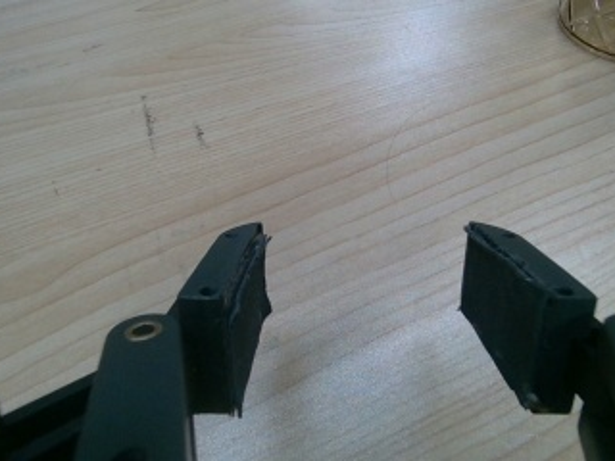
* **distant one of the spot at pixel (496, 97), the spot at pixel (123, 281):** the spot at pixel (496, 97)
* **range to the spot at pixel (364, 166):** 17 cm
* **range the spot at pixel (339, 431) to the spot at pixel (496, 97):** 16 cm
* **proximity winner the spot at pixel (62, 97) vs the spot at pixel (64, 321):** the spot at pixel (64, 321)
